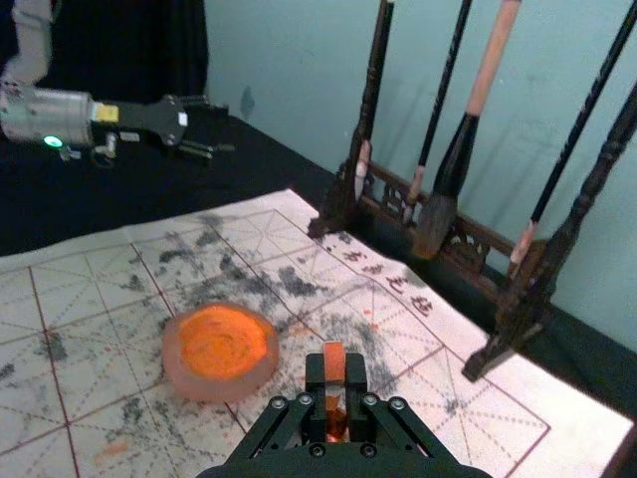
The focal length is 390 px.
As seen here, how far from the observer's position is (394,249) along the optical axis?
0.499 m

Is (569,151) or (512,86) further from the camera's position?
(512,86)

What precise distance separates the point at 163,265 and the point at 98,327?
0.098m

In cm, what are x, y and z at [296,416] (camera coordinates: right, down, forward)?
(-0.6, 5.7, 12.6)

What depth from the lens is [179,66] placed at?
926mm

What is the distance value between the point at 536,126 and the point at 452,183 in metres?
0.156

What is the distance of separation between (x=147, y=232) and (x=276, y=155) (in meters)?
0.328

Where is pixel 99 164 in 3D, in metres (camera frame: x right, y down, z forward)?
(-0.237, -0.081, 0.426)

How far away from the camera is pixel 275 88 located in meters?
0.779

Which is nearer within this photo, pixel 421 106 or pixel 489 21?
pixel 489 21

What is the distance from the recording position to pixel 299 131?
0.750 metres

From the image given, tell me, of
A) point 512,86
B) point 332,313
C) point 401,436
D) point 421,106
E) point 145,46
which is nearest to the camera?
point 401,436

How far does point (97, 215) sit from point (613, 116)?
0.573m

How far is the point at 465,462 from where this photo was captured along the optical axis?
27.2cm

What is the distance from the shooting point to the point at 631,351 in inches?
15.07

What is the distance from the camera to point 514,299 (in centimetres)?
31.9

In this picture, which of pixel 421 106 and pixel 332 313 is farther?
pixel 421 106

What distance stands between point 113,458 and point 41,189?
42.8 cm

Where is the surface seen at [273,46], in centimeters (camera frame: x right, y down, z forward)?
(-8.2, -37.1, 75.1)

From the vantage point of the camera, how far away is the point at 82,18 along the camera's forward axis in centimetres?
79.3

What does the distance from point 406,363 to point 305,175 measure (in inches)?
15.91

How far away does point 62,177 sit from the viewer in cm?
56.6

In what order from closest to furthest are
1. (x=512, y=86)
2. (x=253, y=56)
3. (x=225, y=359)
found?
(x=225, y=359), (x=512, y=86), (x=253, y=56)
